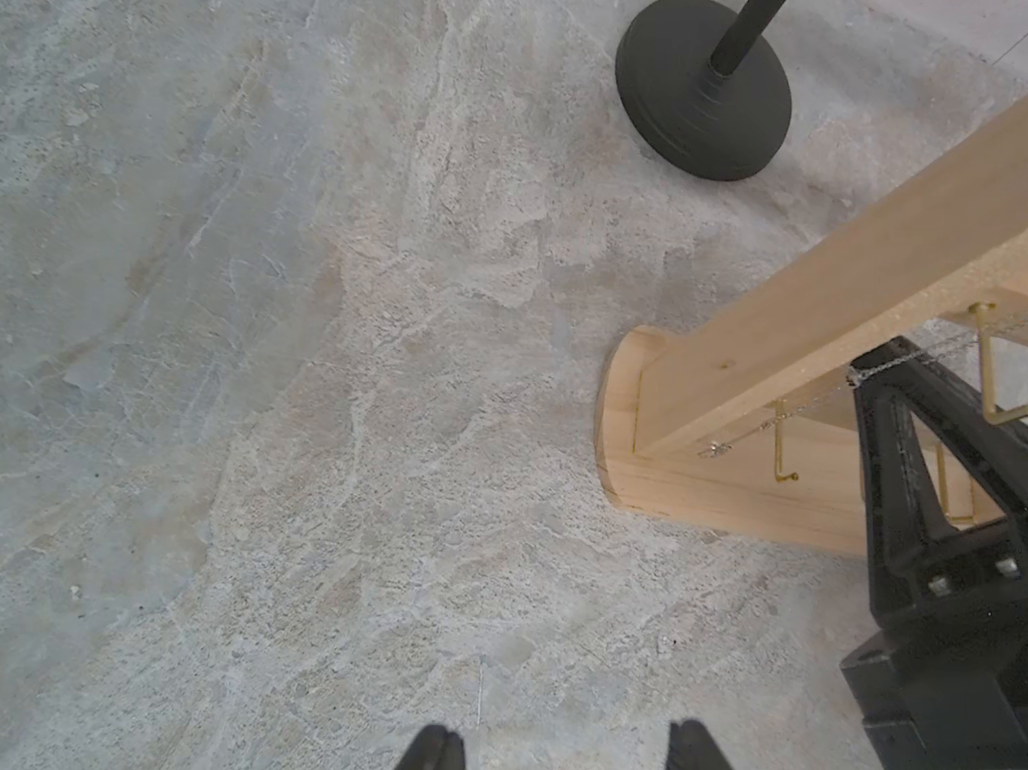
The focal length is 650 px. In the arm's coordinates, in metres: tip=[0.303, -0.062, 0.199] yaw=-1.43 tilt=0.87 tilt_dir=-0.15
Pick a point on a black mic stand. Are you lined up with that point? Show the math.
Black mic stand: at (704, 96)
Where the gripper would land, going straight down: (415, 668)
Offset right in the image ≈ 0.138 m
Offset up in the image ≈ 0.282 m
Image right, in the arm's axes = (cos(yaw), sin(yaw)) = (cos(-1.43), sin(-1.43)) = (0.140, -0.990)
Image up, in the arm's axes = (-sin(yaw), cos(yaw)) = (0.990, 0.140)
Move = offset right * image right + offset up * image up = 0.138 * (0.140, -0.990) + 0.282 * (0.990, 0.140) = (0.298, -0.097) m
Target = tip + move = (0.303, -0.062) + (0.298, -0.097) = (0.601, -0.159) m
Length of the move = sqrt(0.298^2 + (-0.097)^2) = 0.313 m
Lined up (within 0.02 m)? 0.313 >= 0.02, so no
